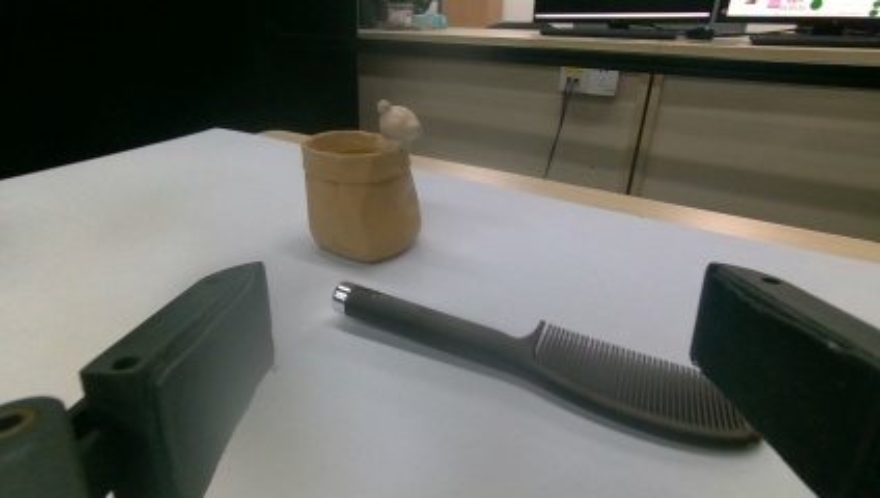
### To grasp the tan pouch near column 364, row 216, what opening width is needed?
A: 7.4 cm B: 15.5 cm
A

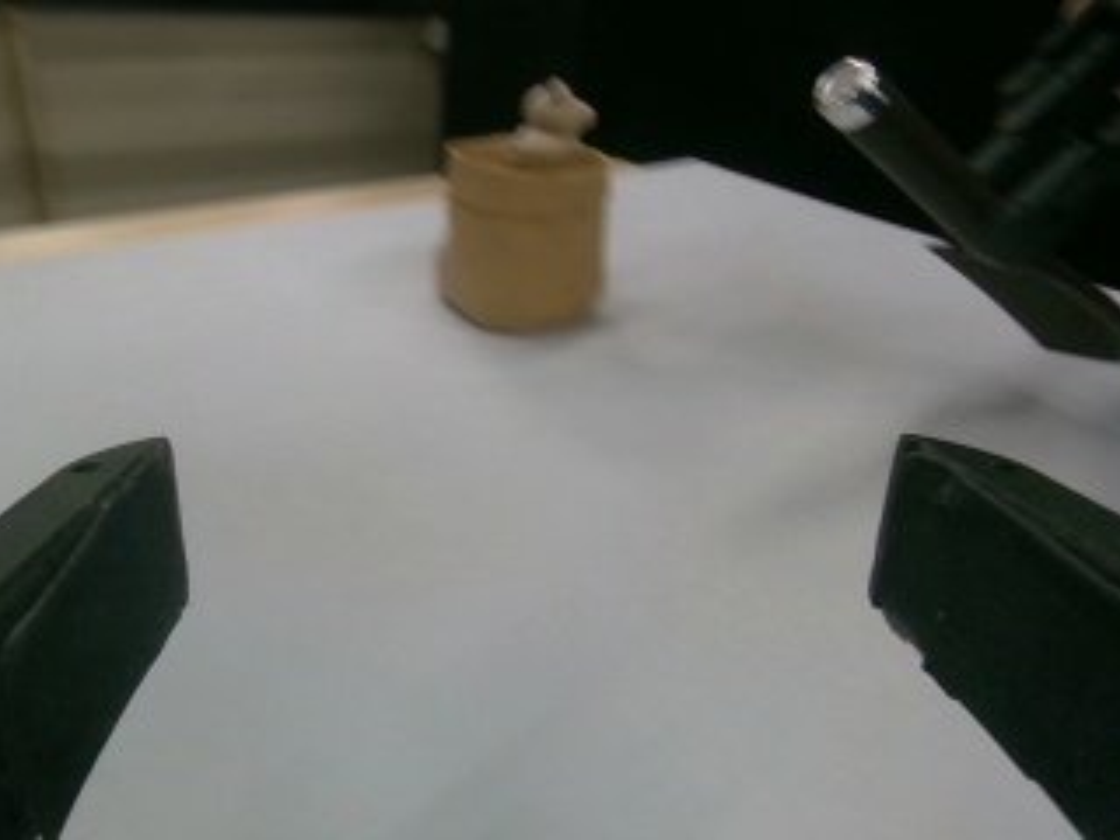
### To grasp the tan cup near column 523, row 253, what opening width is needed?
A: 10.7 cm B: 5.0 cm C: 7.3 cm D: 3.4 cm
C

